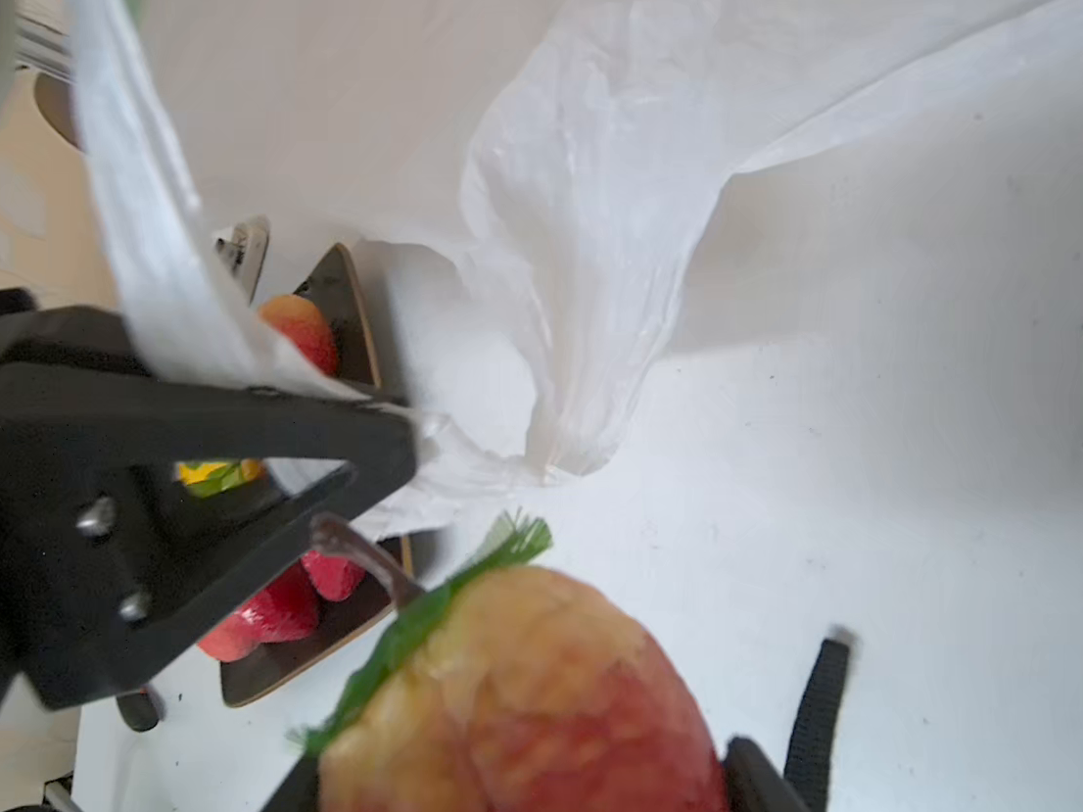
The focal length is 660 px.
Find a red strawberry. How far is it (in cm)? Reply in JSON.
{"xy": [523, 796], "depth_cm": 6.7}
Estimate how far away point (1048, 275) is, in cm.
17.4
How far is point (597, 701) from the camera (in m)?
0.072
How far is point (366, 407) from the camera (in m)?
0.152
